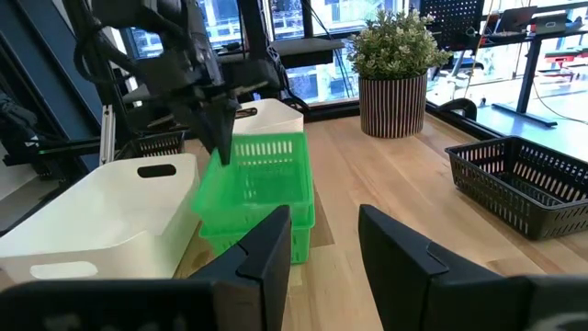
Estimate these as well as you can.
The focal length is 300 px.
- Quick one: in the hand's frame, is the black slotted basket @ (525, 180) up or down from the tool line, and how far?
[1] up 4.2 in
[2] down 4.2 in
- [2]
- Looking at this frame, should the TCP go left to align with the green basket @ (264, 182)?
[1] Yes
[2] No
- [1]
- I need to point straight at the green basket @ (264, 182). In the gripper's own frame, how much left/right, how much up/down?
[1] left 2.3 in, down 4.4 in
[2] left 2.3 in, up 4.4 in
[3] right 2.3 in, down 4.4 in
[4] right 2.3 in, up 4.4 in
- [1]
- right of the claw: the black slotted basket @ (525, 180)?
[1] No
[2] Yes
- [2]
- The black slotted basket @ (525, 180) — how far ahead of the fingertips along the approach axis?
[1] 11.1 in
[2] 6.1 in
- [1]
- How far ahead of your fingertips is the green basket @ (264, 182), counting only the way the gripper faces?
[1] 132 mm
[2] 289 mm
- [2]
